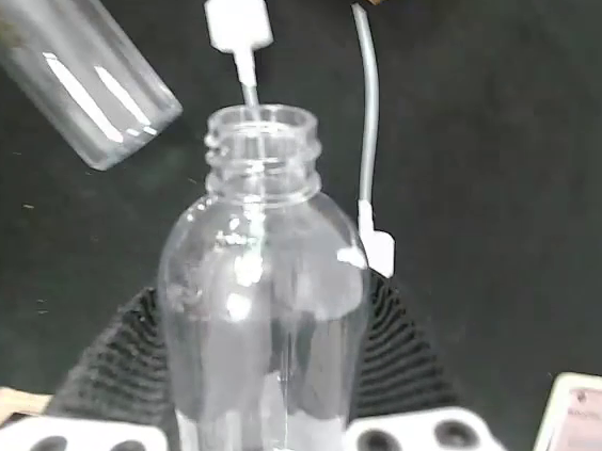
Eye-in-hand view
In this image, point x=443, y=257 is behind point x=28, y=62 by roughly 57 mm.
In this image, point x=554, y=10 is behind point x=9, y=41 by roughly 60 mm.
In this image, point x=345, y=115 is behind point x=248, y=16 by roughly 31 mm.
